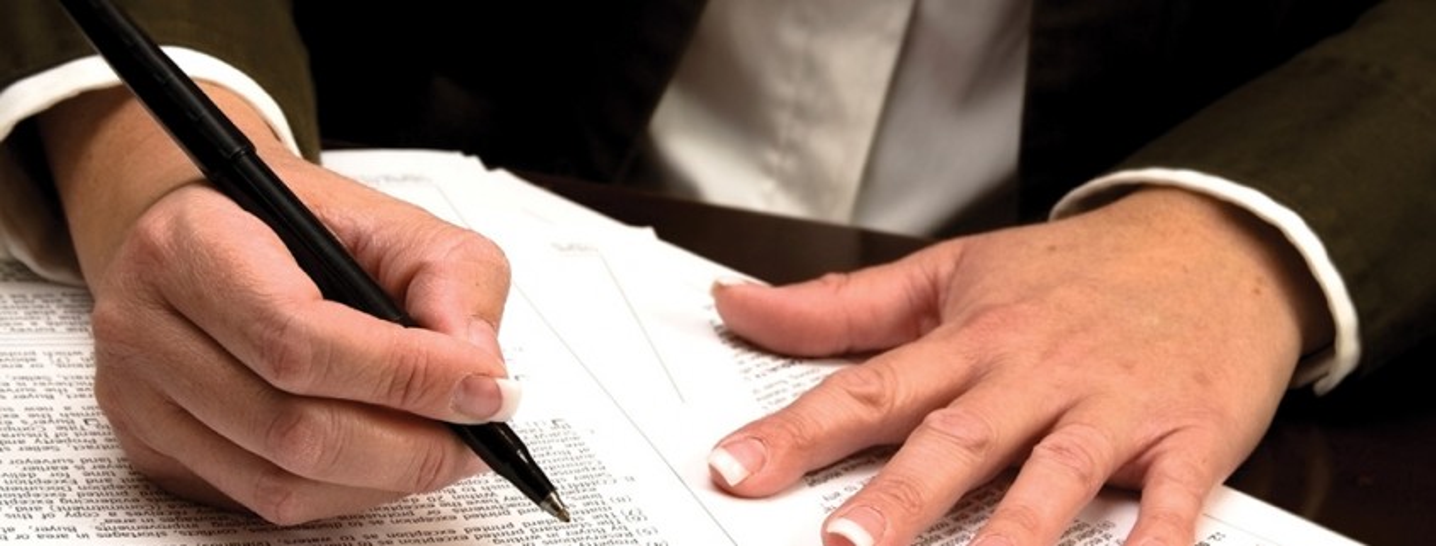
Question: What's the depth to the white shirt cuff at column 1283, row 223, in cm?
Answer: about 65.8cm

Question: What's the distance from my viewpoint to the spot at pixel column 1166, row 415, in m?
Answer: about 0.599m

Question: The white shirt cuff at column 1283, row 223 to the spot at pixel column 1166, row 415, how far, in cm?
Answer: about 8.6cm

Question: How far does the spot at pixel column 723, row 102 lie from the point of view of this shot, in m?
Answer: about 0.846m

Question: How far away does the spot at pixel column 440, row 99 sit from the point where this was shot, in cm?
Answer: about 87.4cm

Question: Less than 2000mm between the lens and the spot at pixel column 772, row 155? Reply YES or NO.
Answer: YES

